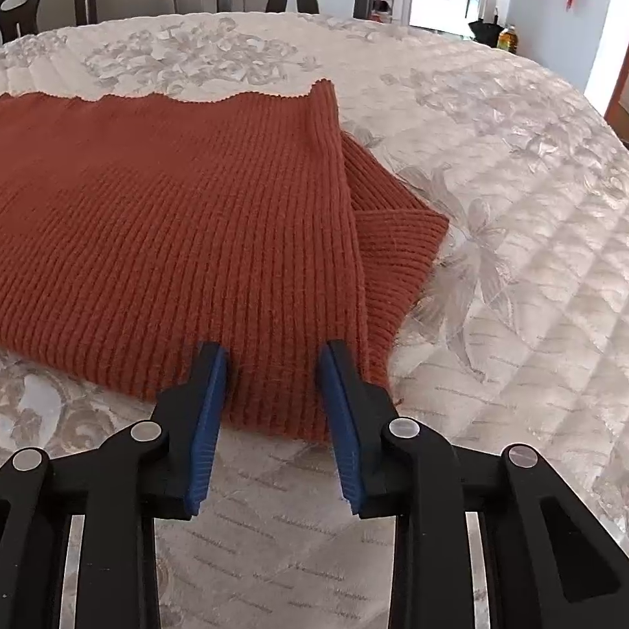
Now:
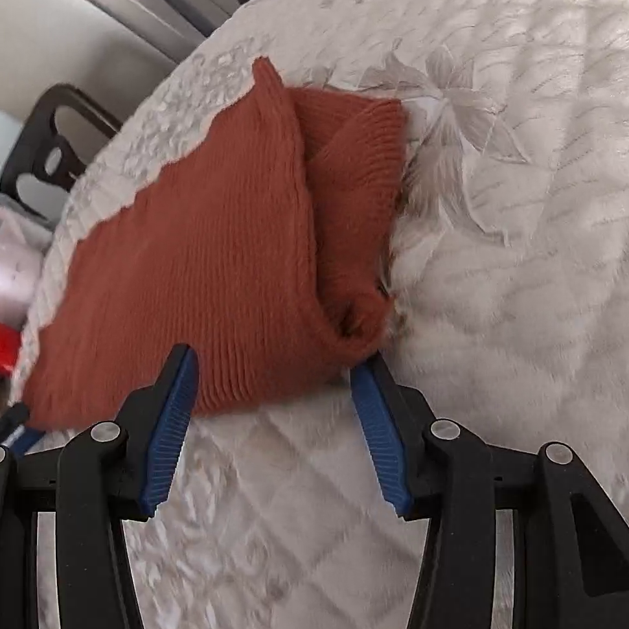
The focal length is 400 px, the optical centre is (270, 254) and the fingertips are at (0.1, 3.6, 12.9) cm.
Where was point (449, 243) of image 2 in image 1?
[444, 360]
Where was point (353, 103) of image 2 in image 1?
[402, 194]
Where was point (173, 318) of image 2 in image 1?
[127, 272]
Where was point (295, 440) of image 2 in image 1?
[230, 463]
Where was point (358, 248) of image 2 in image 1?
[380, 325]
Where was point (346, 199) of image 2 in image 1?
[378, 274]
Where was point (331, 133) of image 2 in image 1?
[375, 204]
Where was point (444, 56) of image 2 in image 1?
[484, 209]
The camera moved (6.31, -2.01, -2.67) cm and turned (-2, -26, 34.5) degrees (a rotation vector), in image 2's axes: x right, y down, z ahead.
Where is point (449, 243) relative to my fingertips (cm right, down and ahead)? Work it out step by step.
Match in image 1: (444, 360)
Lens distortion: large, but it mostly cancels out here
Corrected for the turn = (444, 360) rotated by (2, 26, -34.5) degrees = (771, 151)
Parallax in x = 771 − 449 = 322 px
Pixels from centre = 771 − 270 = 501 px
Depth = (focal length × move right − pixels from centre × move ahead) ÷ parallax = (400 × 6.31 − 501 × (-2.67)) ÷ 322 = (2524 − (-1337.67)) ÷ 322 = 3861.67 ÷ 322 = 12.0 cm
Right of the camera ≈ 5.8 cm
Down from the camera ≈ -0.3 cm
Offset = (right, down, depth) − fingertips = (5.8, -0.3, 12.0) − (0.1, 3.6, 12.9) = (5.7, -3.9, -0.9) cm
Would closing now pinch that exact spot? no
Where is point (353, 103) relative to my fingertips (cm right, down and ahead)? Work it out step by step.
Match in image 1: (402, 194)
Lens distortion: small
Corrected for the turn = (402, 194) rotated by (2, 26, -34.5) degrees = (558, 15)
Parallax in x = 558 − 353 = 205 px
Pixels from centre = 558 − 270 = 288 px
Depth = (focal length × move right − pixels from centre × move ahead) ÷ parallax = (400 × 6.31 − 288 × (-2.67)) ÷ 205 = (2524 − (-768.96)) ÷ 205 = 3292.96 ÷ 205 = 16.1 cm
Right of the camera ≈ 3.6 cm
Down from the camera ≈ -6.4 cm
Offset = (right, down, depth) − fingertips = (3.6, -6.4, 16.1) − (0.1, 3.6, 12.9) = (3.5, -10.0, 3.2) cm
Would closing now pinch that exact spot? no
